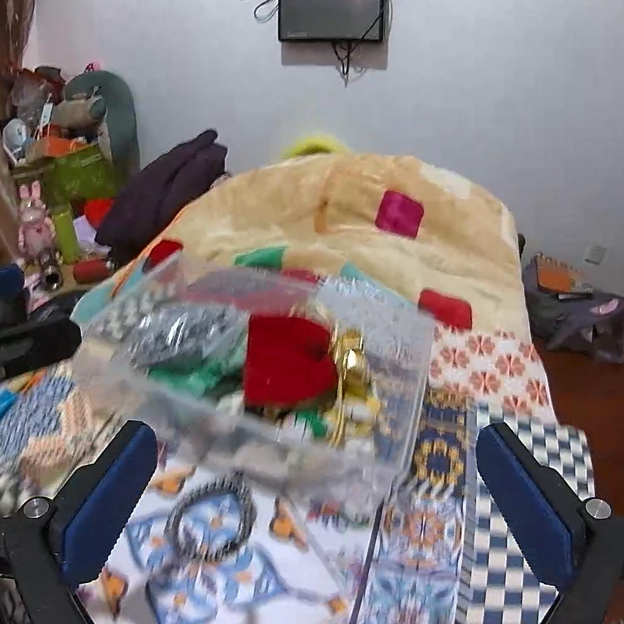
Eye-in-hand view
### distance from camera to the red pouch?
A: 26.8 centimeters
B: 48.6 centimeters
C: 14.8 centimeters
A

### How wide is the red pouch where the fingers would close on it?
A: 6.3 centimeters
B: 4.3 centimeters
A

